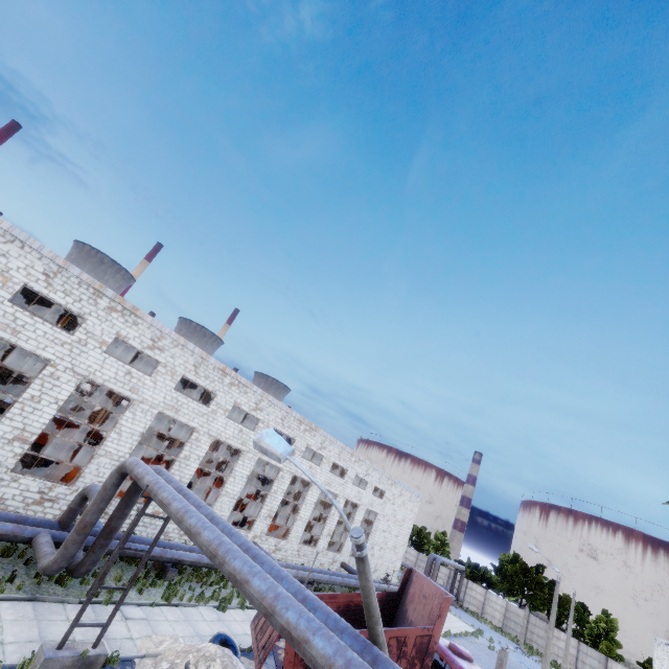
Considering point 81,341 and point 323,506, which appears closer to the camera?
point 81,341

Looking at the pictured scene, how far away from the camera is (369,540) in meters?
38.7

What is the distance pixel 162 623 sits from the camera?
13.7 meters

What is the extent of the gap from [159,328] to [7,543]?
11.3m

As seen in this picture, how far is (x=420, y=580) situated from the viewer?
15.3 meters

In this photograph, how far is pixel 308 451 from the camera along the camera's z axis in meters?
51.3

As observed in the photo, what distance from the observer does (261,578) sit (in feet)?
23.5

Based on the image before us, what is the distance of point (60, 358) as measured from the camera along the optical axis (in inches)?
661

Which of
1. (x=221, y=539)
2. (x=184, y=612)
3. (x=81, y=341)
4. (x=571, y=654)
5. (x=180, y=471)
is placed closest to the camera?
(x=221, y=539)

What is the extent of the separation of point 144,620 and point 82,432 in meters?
21.9

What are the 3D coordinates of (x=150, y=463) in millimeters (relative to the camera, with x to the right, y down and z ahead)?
(-18426, 12893, 33406)

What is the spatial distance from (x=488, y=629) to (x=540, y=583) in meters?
11.3

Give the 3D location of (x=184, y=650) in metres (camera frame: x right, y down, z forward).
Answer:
(-5.28, 11.12, 11.77)

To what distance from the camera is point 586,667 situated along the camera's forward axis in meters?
42.5

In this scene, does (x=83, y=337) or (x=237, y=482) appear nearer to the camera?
(x=83, y=337)

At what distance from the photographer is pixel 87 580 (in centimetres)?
1367

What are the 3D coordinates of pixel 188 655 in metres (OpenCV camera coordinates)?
(-5.00, 11.03, 11.48)

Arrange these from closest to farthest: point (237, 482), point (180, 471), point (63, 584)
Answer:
point (63, 584) < point (180, 471) < point (237, 482)

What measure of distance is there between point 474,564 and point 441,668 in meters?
50.9

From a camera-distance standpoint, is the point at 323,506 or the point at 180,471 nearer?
the point at 180,471

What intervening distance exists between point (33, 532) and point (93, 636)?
186 inches

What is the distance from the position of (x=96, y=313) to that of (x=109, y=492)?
9.82 metres

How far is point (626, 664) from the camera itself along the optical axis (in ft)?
257
